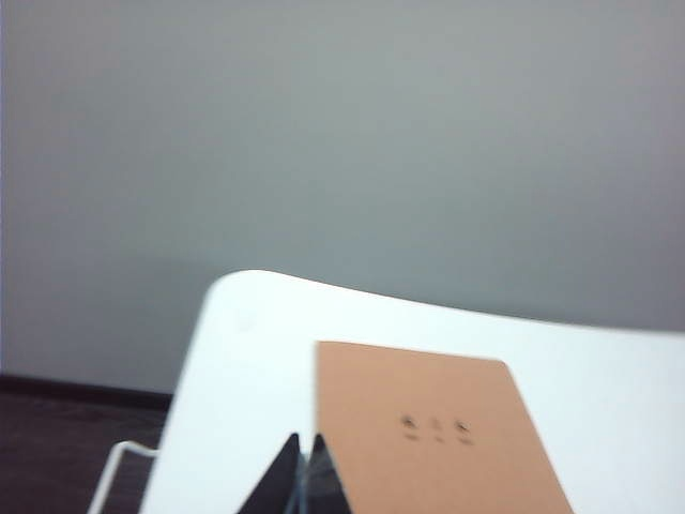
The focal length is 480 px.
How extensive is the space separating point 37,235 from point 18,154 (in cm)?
15.8

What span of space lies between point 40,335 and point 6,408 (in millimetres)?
228

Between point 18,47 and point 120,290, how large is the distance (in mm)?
452

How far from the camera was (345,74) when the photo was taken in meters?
0.718

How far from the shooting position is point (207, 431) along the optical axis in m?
0.341

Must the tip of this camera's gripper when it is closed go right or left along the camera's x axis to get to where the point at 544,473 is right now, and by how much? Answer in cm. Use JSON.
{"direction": "right", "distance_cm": 15.4}

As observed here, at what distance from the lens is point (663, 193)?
835 millimetres

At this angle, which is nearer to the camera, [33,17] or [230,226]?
[33,17]

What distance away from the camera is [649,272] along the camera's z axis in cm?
93.4

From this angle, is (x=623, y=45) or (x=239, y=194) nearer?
(x=623, y=45)

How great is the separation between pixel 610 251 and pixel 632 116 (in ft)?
0.851

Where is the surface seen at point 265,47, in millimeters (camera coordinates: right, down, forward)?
(-122, -300, 696)

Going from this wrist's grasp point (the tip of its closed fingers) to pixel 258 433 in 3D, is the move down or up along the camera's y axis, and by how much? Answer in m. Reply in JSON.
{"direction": "down", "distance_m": 0.087}

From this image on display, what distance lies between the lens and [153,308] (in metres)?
0.987

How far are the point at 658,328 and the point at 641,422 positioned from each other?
693 millimetres

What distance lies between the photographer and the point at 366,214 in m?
0.860

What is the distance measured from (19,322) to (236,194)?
572mm

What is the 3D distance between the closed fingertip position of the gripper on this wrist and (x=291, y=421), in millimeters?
281

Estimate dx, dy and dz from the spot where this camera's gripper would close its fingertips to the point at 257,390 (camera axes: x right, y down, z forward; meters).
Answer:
(-0.064, 0.065, 0.283)

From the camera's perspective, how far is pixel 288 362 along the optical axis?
408 mm

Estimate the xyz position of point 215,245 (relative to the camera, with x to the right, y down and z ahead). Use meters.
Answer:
(-0.251, -0.023, 0.897)

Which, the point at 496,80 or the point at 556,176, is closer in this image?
the point at 496,80

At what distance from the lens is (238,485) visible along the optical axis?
313mm

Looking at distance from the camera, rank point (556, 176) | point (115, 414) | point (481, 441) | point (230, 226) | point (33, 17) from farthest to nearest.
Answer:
point (115, 414), point (230, 226), point (556, 176), point (33, 17), point (481, 441)

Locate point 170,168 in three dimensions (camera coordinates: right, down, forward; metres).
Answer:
(-0.299, -0.148, 0.806)

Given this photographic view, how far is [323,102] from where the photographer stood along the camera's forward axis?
74.2 cm

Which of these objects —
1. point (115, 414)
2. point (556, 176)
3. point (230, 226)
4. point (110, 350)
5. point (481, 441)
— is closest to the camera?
point (481, 441)
